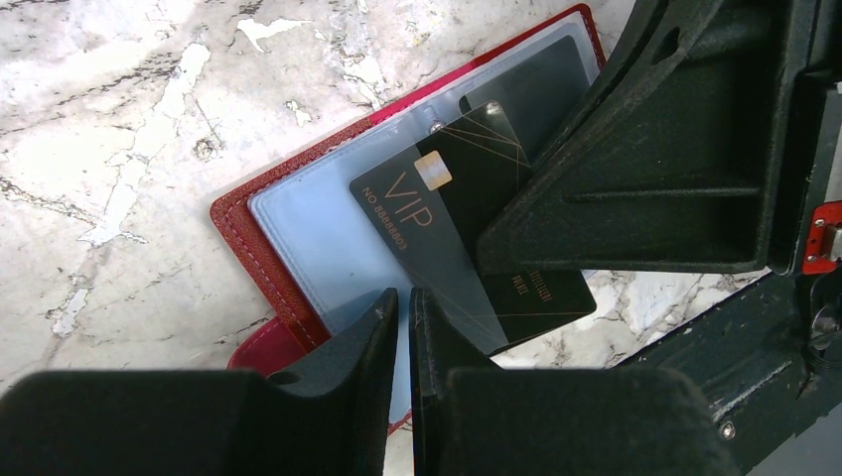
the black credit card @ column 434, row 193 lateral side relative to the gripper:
Right
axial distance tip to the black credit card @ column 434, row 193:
0.022m
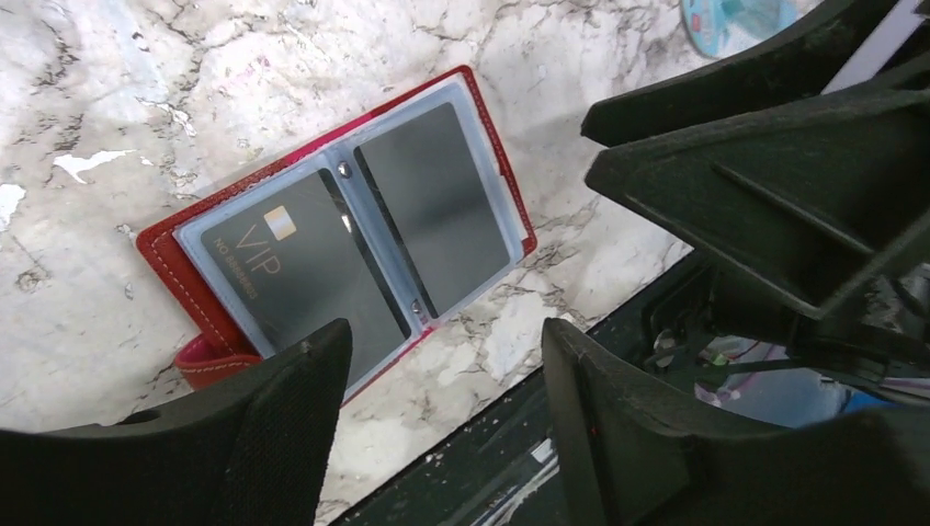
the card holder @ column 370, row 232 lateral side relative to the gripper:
Left
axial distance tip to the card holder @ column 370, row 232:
0.058m
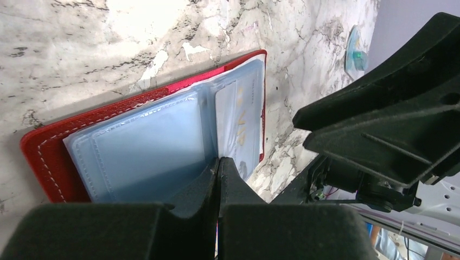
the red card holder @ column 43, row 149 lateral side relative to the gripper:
Left
